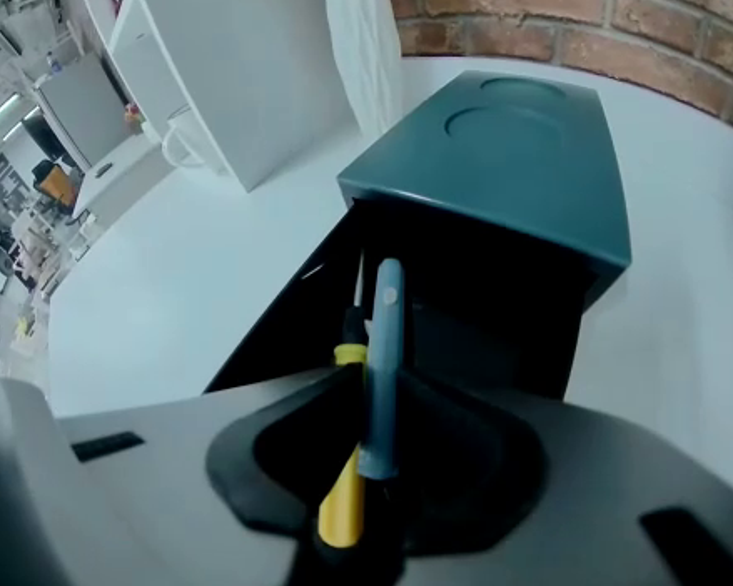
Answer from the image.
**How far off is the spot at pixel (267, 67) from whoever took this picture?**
Somewhere near 20.7 centimeters.

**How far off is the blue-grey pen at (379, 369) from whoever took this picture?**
Somewhere near 11.0 centimeters.

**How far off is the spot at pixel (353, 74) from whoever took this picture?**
Somewhere near 20.6 centimeters.

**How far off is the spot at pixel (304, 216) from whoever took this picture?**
Somewhere near 23.0 centimeters.

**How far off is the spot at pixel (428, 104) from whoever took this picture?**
Somewhere near 16.6 centimeters.

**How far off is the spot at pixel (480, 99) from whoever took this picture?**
Somewhere near 15.7 centimeters.

